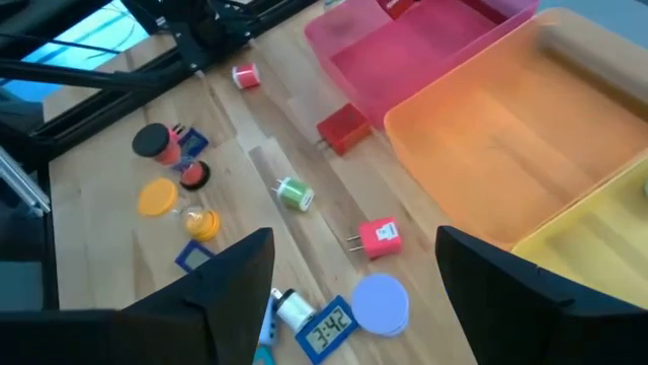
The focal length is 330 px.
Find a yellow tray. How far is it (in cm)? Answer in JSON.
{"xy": [588, 244], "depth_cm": 32.0}
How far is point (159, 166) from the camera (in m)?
0.502
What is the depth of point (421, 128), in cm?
42.3
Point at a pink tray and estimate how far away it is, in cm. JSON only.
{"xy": [383, 56], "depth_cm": 49.7}
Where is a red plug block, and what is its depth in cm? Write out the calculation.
Position in the image: (342, 130)
Edge pixels: (327, 141), (361, 114)
Size in pixels = √((361 − 327)² + (141 − 114)²) = 43 px
Actual size ≈ 5.7 cm
Distance = focal length × actual size ÷ size in pixels = 330 × 5.7 ÷ 43 = 43.7 cm
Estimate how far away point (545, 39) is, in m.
0.407
